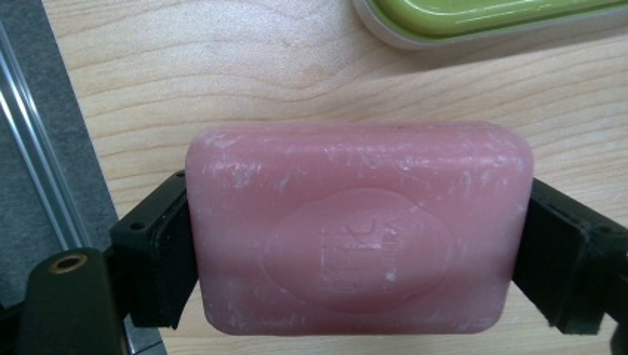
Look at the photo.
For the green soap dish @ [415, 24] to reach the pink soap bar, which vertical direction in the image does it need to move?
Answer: Down.
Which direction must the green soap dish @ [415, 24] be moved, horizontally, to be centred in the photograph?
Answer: Left.
